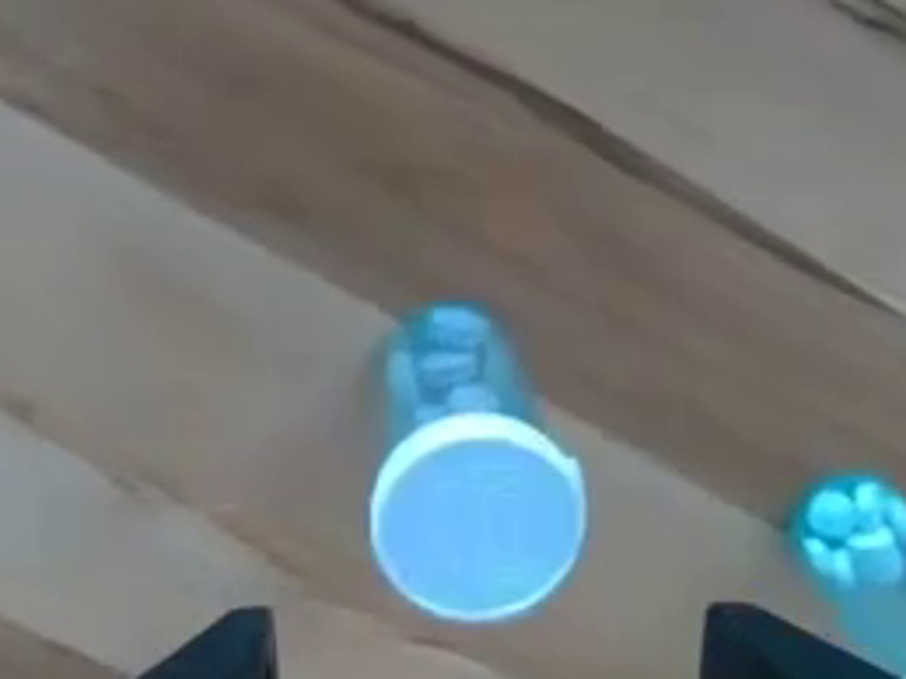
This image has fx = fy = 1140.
Give your best guess for how wide the white cap at <484, 491> is. Use cm. -> About 2.6cm.
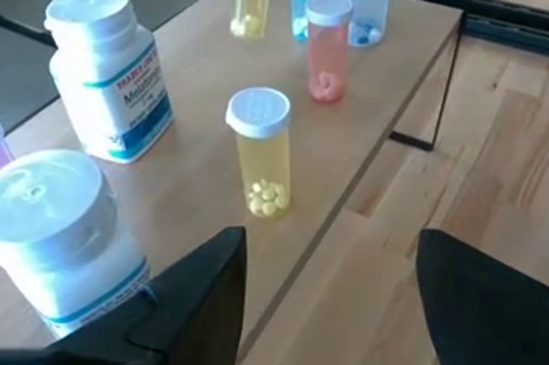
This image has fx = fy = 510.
Give your best guess for how wide the yellow bottle at <258, 104> is. Use cm. -> About 2.2cm.
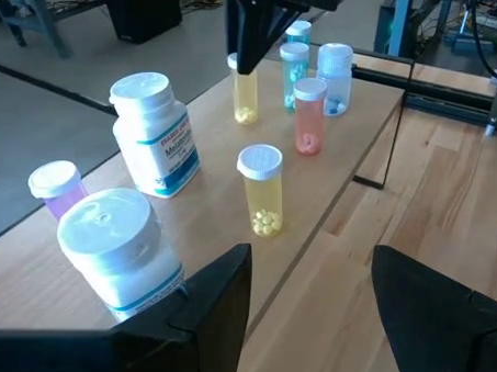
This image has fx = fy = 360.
Give your best guess for how wide the white bottle at <150, 126> is. Use cm. -> About 5.1cm.
